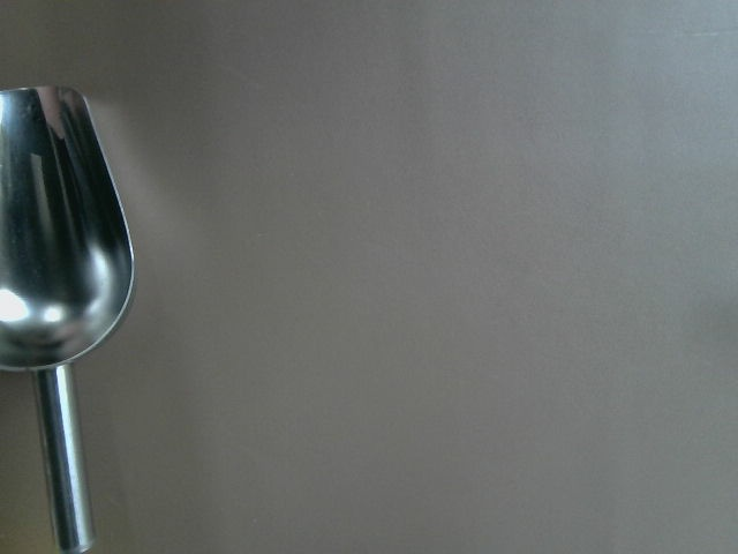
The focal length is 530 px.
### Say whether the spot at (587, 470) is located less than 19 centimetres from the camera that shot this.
no

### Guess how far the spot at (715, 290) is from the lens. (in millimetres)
Estimated at 348 millimetres.

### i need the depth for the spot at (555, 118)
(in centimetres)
Estimated at 32.0 centimetres.

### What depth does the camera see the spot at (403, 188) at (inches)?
Looks like 12.3 inches.

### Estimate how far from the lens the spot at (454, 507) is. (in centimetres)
Looks like 34.3 centimetres.

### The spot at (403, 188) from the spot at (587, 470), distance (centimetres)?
It's about 22.2 centimetres.

